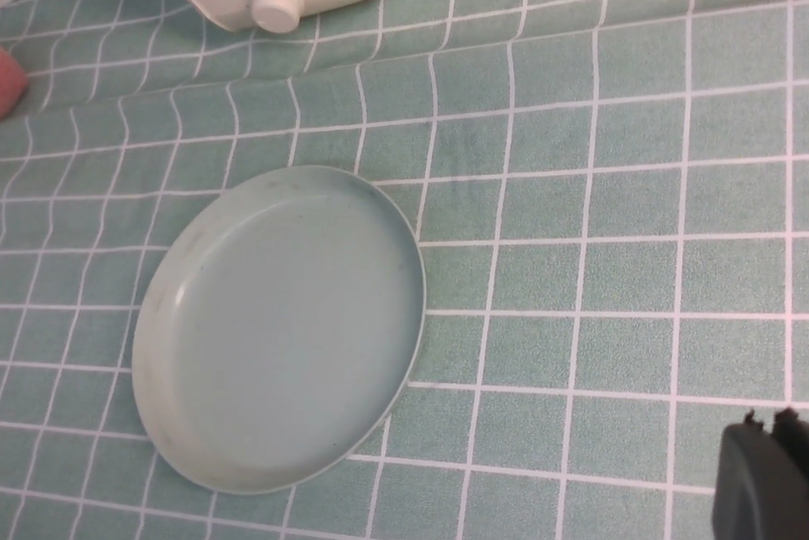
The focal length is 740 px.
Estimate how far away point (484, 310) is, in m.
0.400
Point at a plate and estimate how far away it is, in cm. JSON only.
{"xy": [281, 326], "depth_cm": 44.3}
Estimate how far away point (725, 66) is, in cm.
39.0
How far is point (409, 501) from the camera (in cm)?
37.8
